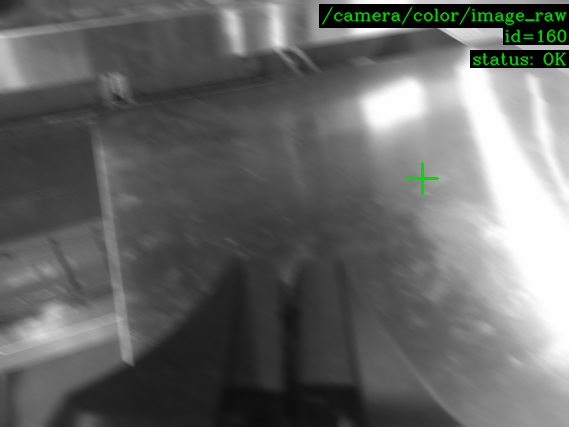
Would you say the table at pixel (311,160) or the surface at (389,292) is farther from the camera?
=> The table at pixel (311,160).
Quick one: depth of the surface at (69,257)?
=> Roughly 73 cm.
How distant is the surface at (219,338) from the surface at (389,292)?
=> Roughly 28 cm.
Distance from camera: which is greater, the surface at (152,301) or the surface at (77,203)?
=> The surface at (77,203).
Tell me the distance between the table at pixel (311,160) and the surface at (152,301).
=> Roughly 21 cm.
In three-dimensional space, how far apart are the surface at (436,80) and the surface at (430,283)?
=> Roughly 33 cm.
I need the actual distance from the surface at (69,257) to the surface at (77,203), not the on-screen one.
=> Roughly 14 cm.
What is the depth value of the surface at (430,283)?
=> Roughly 34 cm.
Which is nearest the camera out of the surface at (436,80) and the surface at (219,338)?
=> The surface at (219,338).
